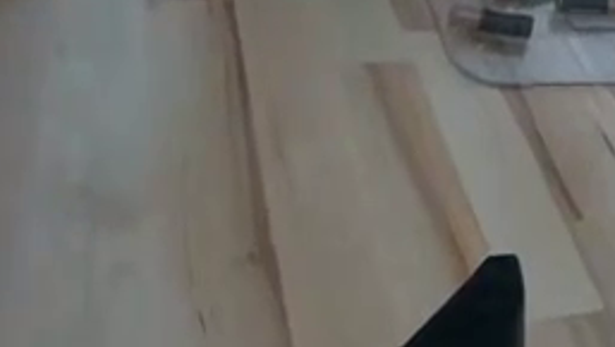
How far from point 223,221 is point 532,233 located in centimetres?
13.7

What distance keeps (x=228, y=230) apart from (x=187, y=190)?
2.9 cm

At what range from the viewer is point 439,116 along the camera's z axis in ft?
1.321

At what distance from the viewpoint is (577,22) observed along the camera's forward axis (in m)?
0.421

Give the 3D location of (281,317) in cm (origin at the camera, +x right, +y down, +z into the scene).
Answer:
(-0.9, 5.5, 31.3)

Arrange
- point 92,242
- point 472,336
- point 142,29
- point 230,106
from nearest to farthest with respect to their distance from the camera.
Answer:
point 472,336
point 92,242
point 230,106
point 142,29

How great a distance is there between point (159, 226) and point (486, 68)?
0.204 metres

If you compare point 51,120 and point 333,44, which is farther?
point 333,44

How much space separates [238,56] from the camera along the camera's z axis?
425 millimetres

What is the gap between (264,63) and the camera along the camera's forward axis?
422mm

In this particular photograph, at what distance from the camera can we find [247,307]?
31.6 centimetres

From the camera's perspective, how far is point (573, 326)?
1.037 feet

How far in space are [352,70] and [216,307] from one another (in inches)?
6.43

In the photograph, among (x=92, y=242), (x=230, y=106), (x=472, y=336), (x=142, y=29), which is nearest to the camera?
(x=472, y=336)

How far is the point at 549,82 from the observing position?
0.431m

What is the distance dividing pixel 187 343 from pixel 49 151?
11.6 centimetres

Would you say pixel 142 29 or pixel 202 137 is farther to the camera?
pixel 142 29

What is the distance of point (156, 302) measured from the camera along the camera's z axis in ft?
1.036

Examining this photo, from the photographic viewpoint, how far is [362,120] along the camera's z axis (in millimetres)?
397

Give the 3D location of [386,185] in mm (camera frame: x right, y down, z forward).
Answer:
(38, 6, 367)

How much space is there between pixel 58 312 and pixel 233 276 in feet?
0.205

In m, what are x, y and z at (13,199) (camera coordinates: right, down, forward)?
(-0.115, 0.010, 0.347)

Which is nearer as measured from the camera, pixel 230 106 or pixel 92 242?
pixel 92 242
